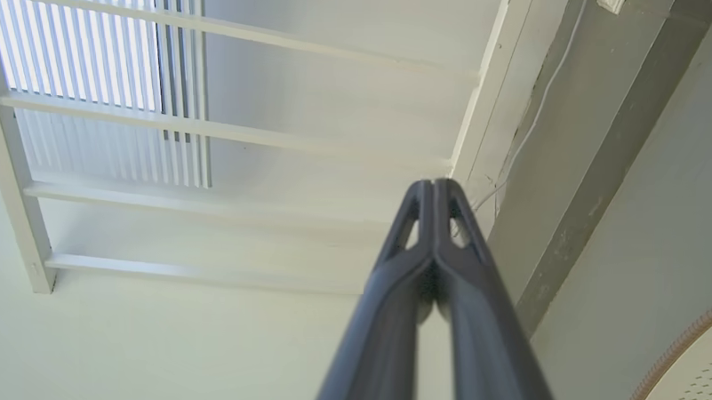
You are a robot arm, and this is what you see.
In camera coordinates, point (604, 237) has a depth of 26.5 inches.
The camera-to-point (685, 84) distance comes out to 20.3 inches.
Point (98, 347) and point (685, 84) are 48.0 inches apart.
